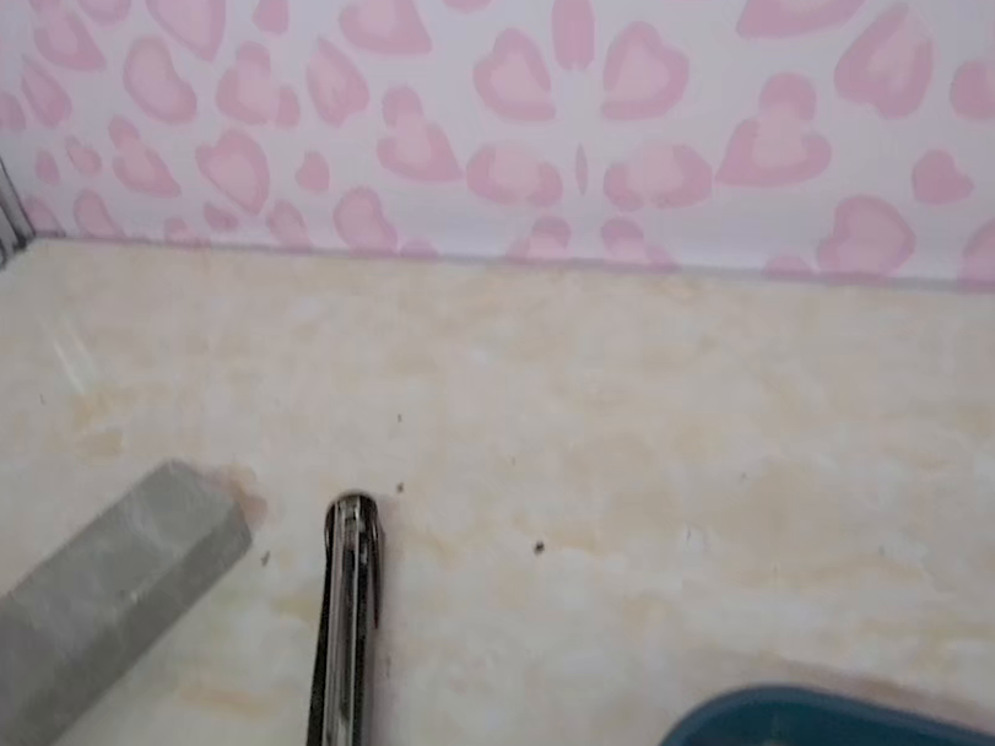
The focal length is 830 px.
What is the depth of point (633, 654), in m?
0.370
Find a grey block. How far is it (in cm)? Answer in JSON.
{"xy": [25, 670], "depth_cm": 38.0}
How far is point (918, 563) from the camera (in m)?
0.379
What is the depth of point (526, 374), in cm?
52.6
